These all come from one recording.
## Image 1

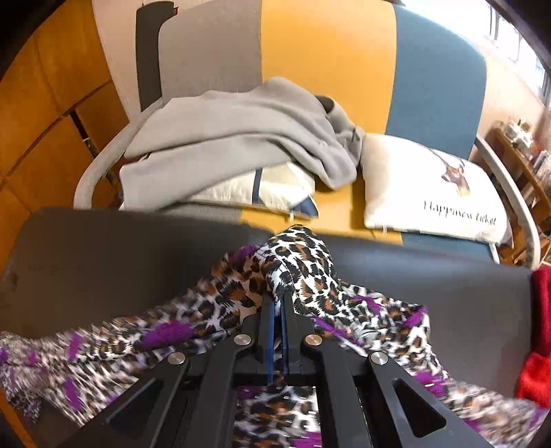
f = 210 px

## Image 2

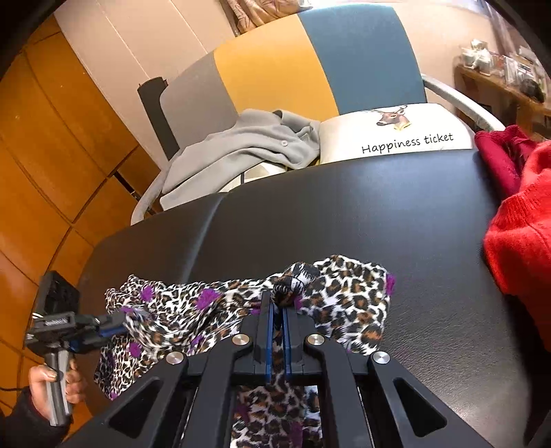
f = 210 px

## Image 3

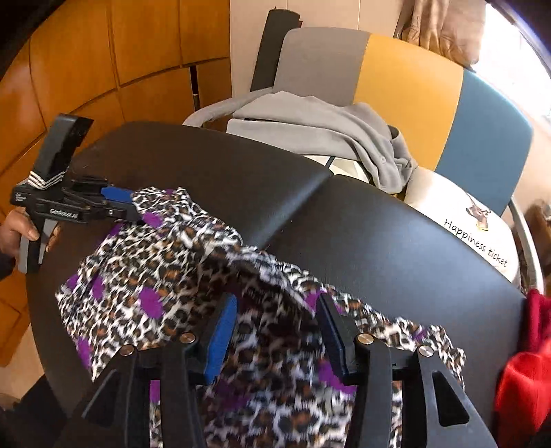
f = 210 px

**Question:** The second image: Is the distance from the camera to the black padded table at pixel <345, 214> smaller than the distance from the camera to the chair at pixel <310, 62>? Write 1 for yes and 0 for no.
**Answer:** 1

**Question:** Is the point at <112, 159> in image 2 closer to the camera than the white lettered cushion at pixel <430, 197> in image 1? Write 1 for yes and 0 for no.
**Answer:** 0

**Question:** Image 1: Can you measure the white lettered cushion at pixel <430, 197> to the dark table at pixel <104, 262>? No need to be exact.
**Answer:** 61cm.

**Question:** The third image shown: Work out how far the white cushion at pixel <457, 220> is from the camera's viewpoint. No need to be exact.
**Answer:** 41cm.

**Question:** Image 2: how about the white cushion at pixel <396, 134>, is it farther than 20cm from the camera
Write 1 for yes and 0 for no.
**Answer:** 1

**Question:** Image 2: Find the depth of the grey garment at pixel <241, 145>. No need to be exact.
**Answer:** 63cm.

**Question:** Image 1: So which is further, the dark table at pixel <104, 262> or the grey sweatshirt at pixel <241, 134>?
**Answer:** The grey sweatshirt.

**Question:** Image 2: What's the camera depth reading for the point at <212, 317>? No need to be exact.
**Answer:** 18cm.

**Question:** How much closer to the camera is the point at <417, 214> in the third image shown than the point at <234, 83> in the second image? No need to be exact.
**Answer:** 35cm.

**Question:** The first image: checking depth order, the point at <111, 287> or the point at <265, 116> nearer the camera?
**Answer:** The point at <111, 287>.

